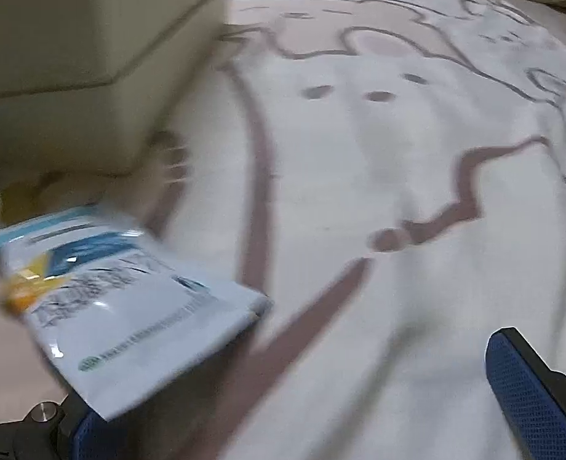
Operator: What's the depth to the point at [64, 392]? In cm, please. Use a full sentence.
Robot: The point at [64, 392] has a depth from the camera of 9.6 cm.
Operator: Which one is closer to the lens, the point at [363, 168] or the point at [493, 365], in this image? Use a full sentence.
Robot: In the depth comparison of the point at [363, 168] and the point at [493, 365], the closer one is the point at [493, 365].
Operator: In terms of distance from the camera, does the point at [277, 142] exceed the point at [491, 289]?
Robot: Yes
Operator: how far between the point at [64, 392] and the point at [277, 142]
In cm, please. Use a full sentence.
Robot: The Euclidean distance from the point at [64, 392] to the point at [277, 142] measures 14.9 cm.
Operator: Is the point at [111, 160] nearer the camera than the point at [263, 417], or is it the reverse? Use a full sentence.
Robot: Of the point at [111, 160] and the point at [263, 417], the lower depth value goes to the point at [263, 417].
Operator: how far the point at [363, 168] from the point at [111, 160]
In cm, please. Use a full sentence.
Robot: Measured in 3D, the distance from the point at [363, 168] to the point at [111, 160] is 12.4 cm.
